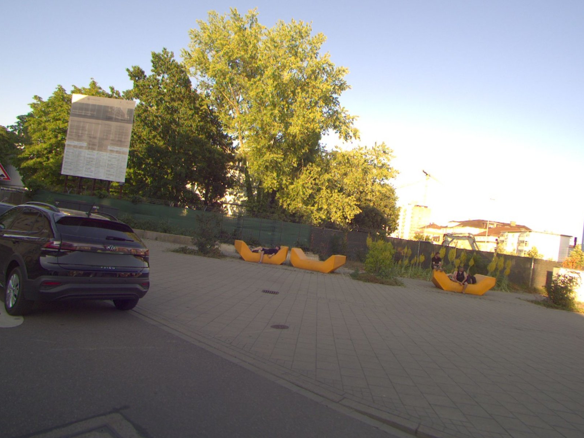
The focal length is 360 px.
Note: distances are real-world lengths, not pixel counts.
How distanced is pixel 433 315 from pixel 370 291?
3.21 meters

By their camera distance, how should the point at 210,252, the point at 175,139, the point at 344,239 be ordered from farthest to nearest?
the point at 175,139 → the point at 344,239 → the point at 210,252

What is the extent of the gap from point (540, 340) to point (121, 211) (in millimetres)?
24845

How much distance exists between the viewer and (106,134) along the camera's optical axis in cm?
2740

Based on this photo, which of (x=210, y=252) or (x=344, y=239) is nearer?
(x=210, y=252)

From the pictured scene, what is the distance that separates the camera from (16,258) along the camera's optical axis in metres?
5.09

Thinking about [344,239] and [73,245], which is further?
[344,239]

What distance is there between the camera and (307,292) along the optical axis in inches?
438

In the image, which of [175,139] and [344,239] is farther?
[175,139]

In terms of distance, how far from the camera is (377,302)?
435 inches

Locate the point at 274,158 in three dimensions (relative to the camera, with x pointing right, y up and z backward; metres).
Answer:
(-1.78, 5.78, -36.29)

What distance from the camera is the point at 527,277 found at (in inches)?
935

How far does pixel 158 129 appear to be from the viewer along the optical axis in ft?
111

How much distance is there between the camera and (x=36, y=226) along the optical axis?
508cm

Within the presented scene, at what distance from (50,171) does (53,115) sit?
6441 millimetres

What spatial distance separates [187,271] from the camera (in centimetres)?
1169

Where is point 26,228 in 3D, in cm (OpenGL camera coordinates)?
(-380, -13, -515)

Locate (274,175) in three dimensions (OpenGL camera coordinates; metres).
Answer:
(-1.61, 3.90, -33.38)

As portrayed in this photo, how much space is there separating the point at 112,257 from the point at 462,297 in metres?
14.4

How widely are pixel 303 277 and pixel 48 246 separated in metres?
10.7

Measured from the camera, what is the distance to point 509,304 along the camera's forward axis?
49.7 ft

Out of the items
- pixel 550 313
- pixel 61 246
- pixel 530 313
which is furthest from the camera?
pixel 550 313

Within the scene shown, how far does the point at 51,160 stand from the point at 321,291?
46.9m
